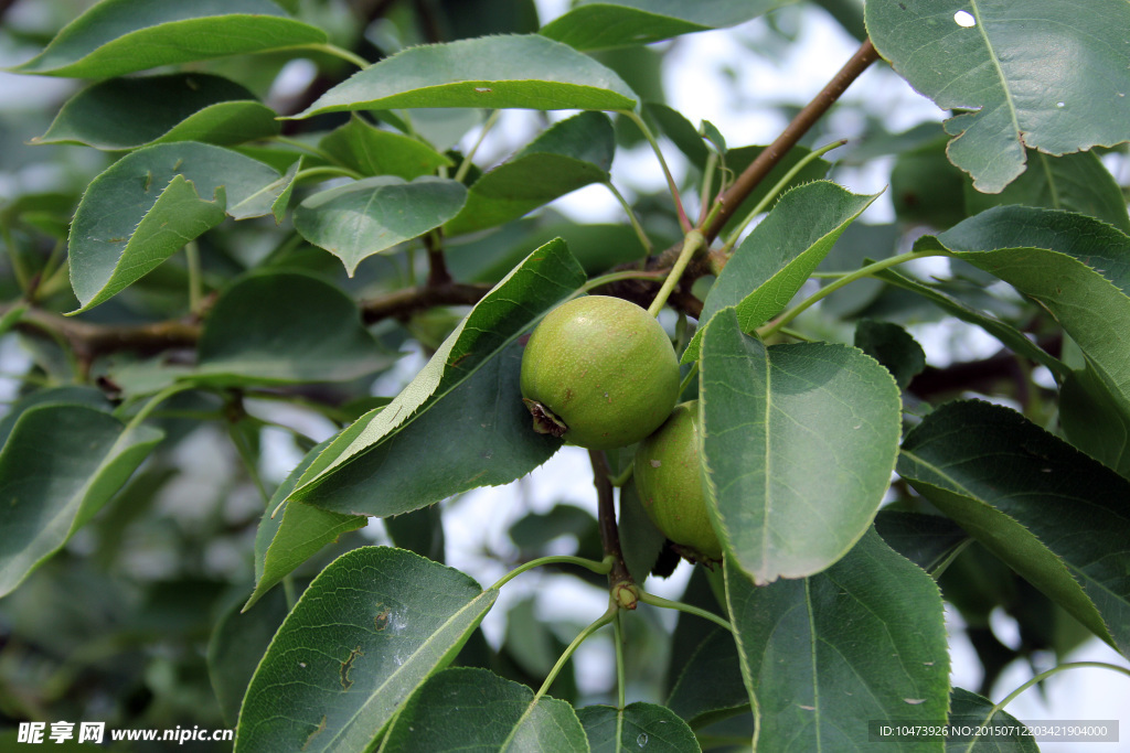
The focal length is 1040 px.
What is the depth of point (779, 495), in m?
0.155
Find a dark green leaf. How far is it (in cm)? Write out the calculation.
Pixel: (483, 78)
Edge pixels: (297, 115), (619, 78)
Apparent size = √((619 - 297)² + (115 - 78)²) = 324 px
Physical size ≈ 6.3 cm
Depth = focal length · physical size / apparent size = 1040 · 6.3 / 324 = 20.2 cm
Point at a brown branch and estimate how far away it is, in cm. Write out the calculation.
Pixel: (791, 137)
Edge pixels: (703, 234), (873, 46)
Apparent size = √((873 - 703)² + (234 - 46)²) = 253 px
Physical size ≈ 5.7 cm
Depth = focal length · physical size / apparent size = 1040 · 5.7 / 253 = 23.4 cm
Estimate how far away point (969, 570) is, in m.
0.299
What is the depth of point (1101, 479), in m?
0.200
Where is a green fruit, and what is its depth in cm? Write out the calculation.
Pixel: (599, 373)
Edge pixels: (522, 367), (678, 379)
Apparent size = √((678 - 522)² + (379 - 367)²) = 156 px
Physical size ≈ 2.7 cm
Depth = focal length · physical size / apparent size = 1040 · 2.7 / 156 = 18.0 cm
